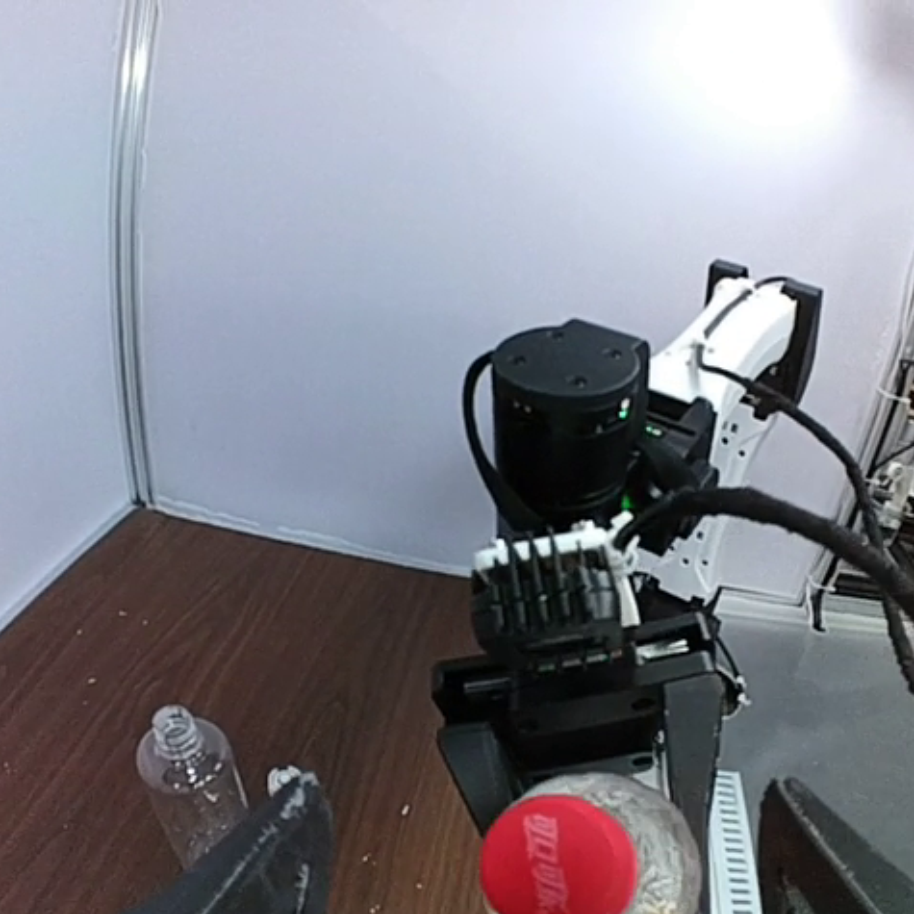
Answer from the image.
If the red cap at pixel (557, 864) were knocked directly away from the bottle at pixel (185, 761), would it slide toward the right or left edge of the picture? Right
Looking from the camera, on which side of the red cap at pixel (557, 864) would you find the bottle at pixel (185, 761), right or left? Left
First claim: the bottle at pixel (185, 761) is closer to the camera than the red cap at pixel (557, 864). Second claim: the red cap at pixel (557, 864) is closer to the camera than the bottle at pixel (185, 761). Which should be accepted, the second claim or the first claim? The second claim
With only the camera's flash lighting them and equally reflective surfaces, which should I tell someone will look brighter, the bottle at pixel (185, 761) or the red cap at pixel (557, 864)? The red cap
